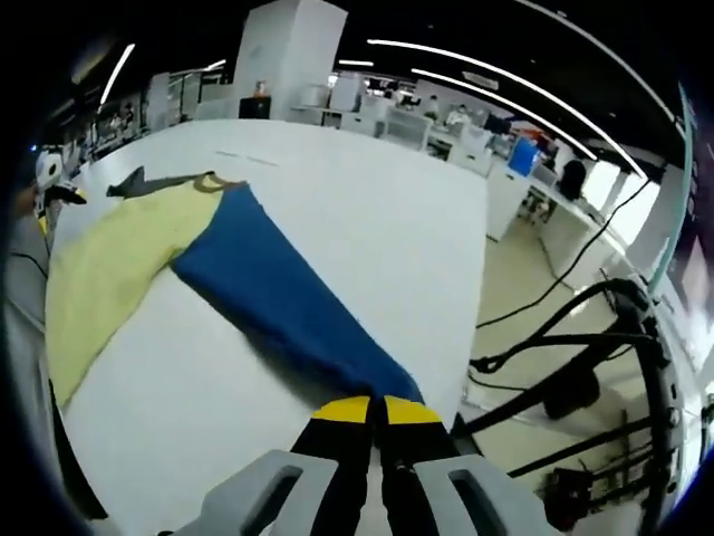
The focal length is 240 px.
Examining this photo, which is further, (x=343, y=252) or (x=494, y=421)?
(x=494, y=421)

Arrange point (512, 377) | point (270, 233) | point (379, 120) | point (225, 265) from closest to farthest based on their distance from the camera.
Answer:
point (225, 265), point (270, 233), point (512, 377), point (379, 120)

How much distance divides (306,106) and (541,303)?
3119 millimetres

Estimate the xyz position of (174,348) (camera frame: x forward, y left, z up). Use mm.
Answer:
(142, 161, -52)

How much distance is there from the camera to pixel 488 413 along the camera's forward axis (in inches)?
15.34

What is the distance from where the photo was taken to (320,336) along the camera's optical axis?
17.7 centimetres

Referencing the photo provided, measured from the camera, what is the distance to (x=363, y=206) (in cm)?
36.6

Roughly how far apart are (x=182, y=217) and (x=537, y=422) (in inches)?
63.07

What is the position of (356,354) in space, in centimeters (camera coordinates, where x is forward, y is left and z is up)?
(16.3, 0.9, -4.8)

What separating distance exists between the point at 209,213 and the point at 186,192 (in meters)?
0.121

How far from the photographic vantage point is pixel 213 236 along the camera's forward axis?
0.238 metres

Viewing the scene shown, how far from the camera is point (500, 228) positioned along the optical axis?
2.013 m

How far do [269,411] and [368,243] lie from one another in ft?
0.726

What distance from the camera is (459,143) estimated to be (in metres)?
1.765

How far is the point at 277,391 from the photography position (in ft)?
0.484

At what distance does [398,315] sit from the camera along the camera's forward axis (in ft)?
0.728

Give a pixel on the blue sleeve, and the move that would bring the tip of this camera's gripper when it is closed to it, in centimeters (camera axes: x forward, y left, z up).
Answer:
(283, 308), offset (6.2, 8.3, 3.7)

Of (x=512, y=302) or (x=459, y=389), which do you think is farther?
(x=512, y=302)
